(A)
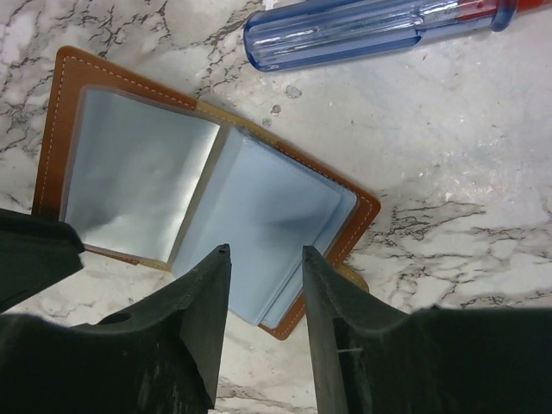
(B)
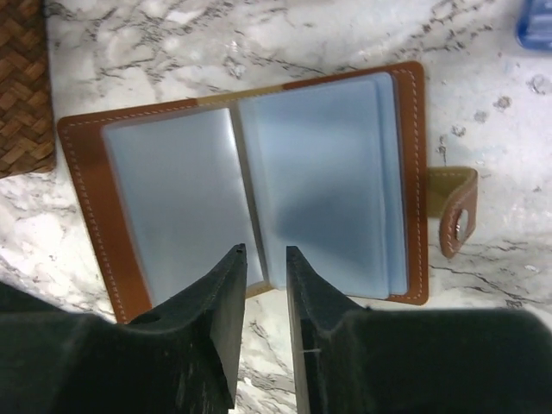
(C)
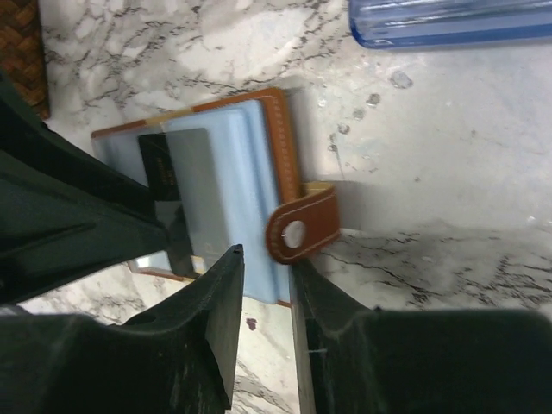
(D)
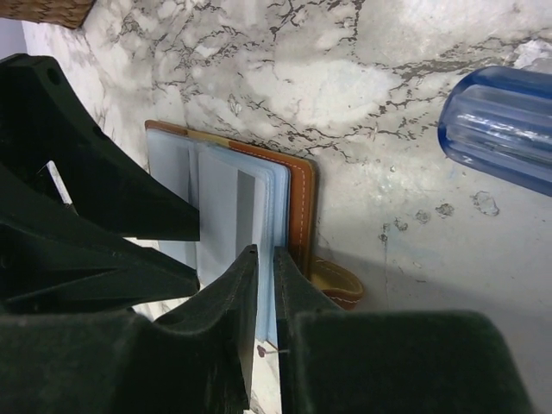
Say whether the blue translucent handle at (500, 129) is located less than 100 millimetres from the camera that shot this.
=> Yes
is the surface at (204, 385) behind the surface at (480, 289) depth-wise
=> No
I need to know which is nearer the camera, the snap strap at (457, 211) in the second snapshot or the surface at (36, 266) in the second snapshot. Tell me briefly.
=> The snap strap at (457, 211) in the second snapshot is in front.
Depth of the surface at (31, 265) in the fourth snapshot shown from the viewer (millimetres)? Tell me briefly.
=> About 146 millimetres from the camera.
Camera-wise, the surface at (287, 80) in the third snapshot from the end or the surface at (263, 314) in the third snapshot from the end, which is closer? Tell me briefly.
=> Going with the surface at (287, 80) in the third snapshot from the end.
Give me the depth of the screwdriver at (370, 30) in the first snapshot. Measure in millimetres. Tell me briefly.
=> I'd estimate 122 millimetres.
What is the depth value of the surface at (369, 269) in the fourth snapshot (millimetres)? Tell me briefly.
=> Somewhere near 129 millimetres.
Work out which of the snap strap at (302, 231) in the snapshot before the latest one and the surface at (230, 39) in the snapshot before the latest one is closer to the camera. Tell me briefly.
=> Should be the snap strap at (302, 231) in the snapshot before the latest one.
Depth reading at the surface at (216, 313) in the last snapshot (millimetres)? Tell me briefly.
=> It's about 78 millimetres away.
